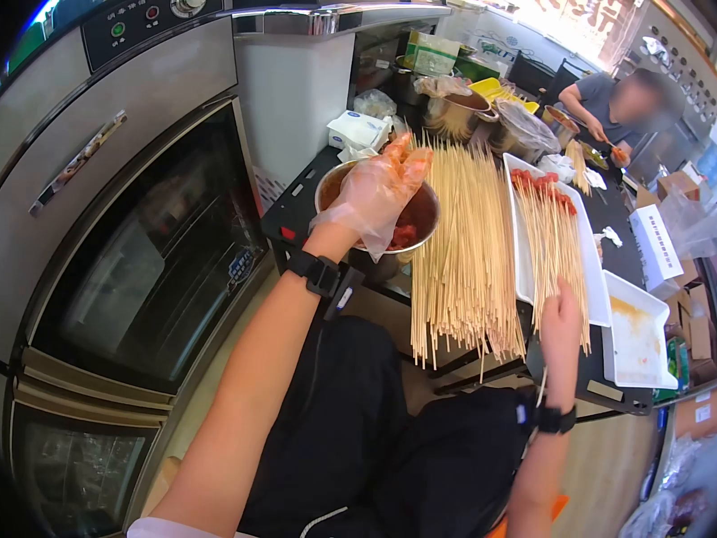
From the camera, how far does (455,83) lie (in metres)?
0.488

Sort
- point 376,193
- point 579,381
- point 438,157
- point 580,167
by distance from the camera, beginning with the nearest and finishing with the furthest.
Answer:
point 376,193, point 579,381, point 438,157, point 580,167

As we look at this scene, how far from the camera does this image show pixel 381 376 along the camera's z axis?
363 mm

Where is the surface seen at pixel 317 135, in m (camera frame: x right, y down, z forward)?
(-0.084, -0.264, 0.498)

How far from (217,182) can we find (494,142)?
739mm

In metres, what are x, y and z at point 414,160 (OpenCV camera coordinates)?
(0.063, -0.124, 0.294)

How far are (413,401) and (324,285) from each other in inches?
22.57

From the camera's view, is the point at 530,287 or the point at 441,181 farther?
the point at 441,181

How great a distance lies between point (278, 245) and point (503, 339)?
1.228ft

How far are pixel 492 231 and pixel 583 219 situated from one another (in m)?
0.295

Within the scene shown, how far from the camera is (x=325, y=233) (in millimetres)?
270

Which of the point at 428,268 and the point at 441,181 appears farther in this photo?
the point at 441,181

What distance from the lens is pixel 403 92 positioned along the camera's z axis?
2.270ft

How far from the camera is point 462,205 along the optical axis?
18.68 inches

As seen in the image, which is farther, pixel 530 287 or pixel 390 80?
pixel 390 80

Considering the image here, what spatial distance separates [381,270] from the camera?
0.423 meters

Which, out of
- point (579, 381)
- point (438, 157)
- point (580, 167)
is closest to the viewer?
point (579, 381)

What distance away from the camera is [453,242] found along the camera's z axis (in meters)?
0.432

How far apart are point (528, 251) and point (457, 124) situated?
344 mm

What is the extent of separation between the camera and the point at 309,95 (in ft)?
1.395

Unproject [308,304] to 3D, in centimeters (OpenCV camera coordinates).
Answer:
(-4.9, 3.4, 26.3)

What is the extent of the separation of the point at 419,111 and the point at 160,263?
2.526 feet

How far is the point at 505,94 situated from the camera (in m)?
0.807
